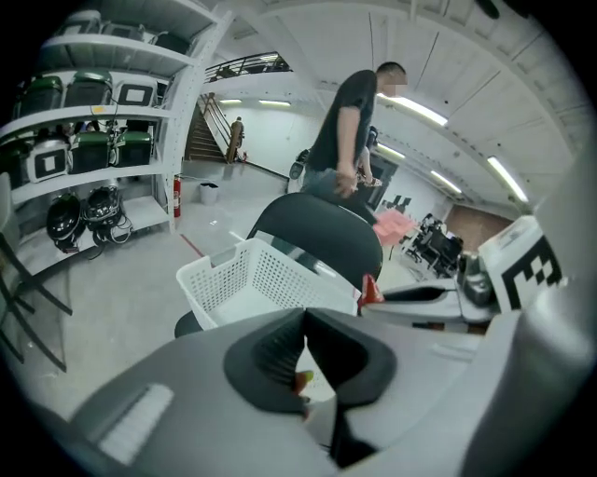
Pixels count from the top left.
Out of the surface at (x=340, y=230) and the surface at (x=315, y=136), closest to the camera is the surface at (x=340, y=230).
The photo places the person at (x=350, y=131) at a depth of 20 inches.
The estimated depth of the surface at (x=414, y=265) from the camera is 109 inches.
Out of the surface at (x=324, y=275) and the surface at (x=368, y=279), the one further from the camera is the surface at (x=324, y=275).
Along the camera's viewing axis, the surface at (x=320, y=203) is 18 inches out.
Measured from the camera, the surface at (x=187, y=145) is 89 inches away.
